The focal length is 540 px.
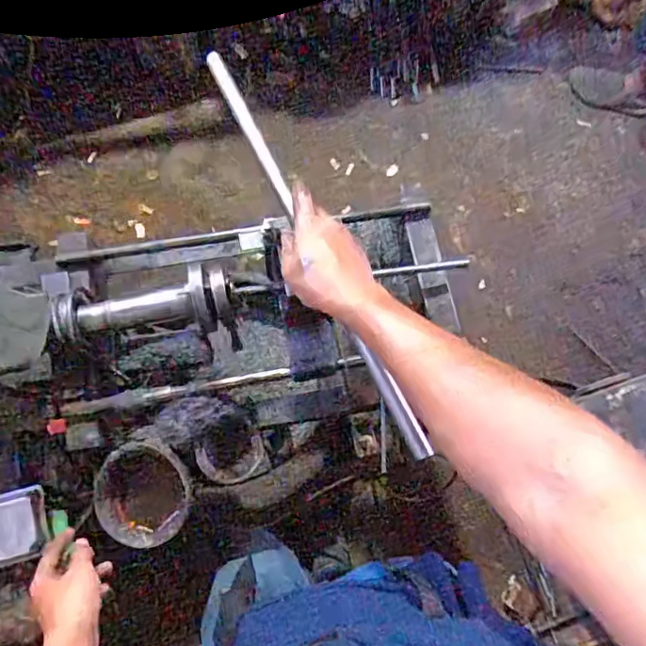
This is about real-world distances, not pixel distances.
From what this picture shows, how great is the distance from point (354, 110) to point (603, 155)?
788mm

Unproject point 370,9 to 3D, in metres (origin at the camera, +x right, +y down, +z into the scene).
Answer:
(0.138, -0.909, 1.554)

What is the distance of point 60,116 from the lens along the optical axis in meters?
1.553

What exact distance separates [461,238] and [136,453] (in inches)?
45.93

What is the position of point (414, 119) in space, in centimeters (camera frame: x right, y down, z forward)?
(28.7, -63.7, 167.1)

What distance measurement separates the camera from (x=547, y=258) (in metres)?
1.638

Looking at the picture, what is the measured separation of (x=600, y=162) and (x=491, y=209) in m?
0.421

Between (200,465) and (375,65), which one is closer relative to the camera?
(200,465)

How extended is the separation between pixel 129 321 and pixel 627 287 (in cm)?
142.3

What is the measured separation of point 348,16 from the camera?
1.566 m

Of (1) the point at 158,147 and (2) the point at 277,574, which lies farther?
(1) the point at 158,147

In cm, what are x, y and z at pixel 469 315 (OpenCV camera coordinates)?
(43.1, -2.1, 157.5)

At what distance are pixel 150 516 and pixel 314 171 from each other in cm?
128.0

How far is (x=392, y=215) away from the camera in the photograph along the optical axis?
0.783 m

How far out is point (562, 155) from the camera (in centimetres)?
170.7

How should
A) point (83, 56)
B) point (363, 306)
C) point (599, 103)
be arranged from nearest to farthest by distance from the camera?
1. point (363, 306)
2. point (83, 56)
3. point (599, 103)

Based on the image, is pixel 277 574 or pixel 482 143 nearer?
pixel 277 574

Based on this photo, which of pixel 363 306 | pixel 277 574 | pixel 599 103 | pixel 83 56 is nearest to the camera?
pixel 363 306

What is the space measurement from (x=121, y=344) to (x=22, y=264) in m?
0.756

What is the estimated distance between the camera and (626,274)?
1.543 m

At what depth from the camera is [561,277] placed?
5.328ft

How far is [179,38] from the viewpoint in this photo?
1.507m

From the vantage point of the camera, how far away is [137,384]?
0.677 meters
